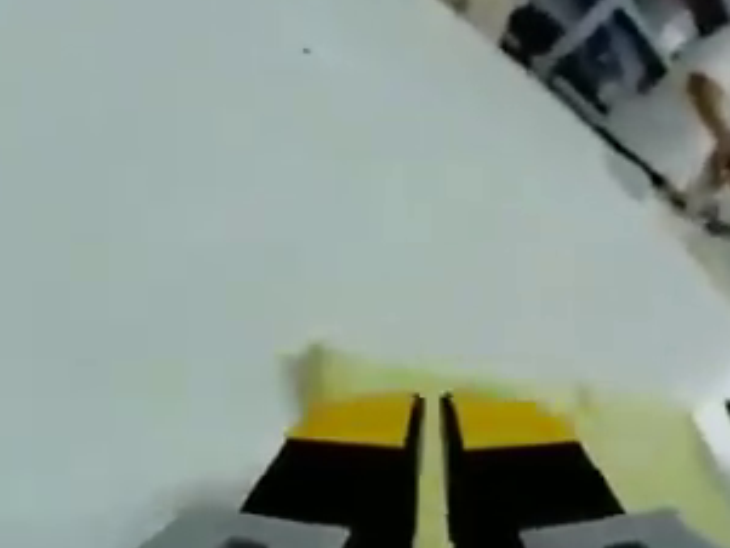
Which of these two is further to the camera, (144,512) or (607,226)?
(607,226)

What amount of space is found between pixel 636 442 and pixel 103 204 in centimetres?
23.7

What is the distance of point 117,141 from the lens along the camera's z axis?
176mm

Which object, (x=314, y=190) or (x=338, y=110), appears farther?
(x=338, y=110)

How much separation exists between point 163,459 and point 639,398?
0.718 ft

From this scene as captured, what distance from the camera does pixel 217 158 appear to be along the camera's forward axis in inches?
7.91

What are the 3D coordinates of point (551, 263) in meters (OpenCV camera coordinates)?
(0.107, -0.004, 0.285)

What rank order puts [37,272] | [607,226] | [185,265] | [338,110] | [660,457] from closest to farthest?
1. [37,272]
2. [185,265]
3. [660,457]
4. [338,110]
5. [607,226]

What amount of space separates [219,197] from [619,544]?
17.0 cm

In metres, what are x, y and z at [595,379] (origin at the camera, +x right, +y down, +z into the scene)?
(0.107, 0.054, 0.226)

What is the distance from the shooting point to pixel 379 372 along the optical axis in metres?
0.171

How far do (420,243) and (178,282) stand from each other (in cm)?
11.6

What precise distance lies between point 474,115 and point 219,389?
327mm

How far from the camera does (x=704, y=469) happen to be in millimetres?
214

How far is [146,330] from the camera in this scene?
13.7 centimetres

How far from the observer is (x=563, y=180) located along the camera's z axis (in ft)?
1.304

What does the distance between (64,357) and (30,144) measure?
83 mm

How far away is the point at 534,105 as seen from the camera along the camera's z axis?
1.725ft

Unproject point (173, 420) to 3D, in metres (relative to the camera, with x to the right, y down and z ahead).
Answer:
(-0.050, 0.040, 0.124)

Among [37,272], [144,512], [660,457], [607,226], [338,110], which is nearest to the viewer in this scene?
[144,512]

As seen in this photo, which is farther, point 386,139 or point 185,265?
point 386,139

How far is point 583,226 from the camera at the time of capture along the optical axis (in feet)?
1.148

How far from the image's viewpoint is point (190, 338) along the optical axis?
143 millimetres
